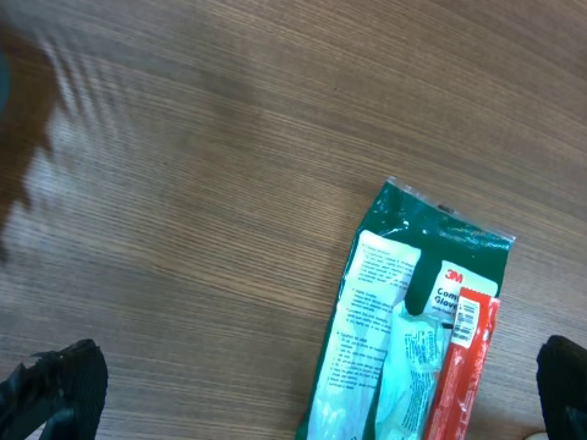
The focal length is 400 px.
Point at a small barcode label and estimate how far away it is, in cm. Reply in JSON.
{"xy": [467, 317], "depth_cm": 28.1}
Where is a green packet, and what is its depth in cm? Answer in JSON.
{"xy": [423, 252], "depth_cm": 31.4}
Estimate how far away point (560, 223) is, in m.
0.370
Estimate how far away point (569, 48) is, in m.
0.385
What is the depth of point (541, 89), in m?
0.373
